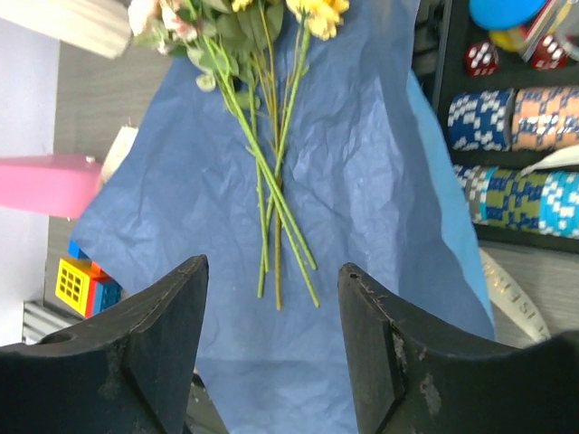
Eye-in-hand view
[request] Say the depth of the surface at (351, 37).
1. 366.6cm 2. 37.7cm 3. 171.7cm 4. 80.4cm
[reply] 2. 37.7cm
[request] distance from camera to the surface at (88, 61)?
1. 66.1cm 2. 35.4cm 3. 10.2cm 4. 19.0cm
[reply] 1. 66.1cm
[request] Which one is more distant from the lens: the surface at (223, 18) or the surface at (399, 316)?
1. the surface at (399, 316) 2. the surface at (223, 18)
[reply] 2. the surface at (223, 18)
[request] Roughly how much farther back than the surface at (546, 61) is the surface at (52, 134)?
1. 30.9cm 2. 47.9cm
[reply] 2. 47.9cm
[request] Does the gap between the lens and the surface at (57, 190) exceed 81cm?
1. Yes 2. No
[reply] 2. No
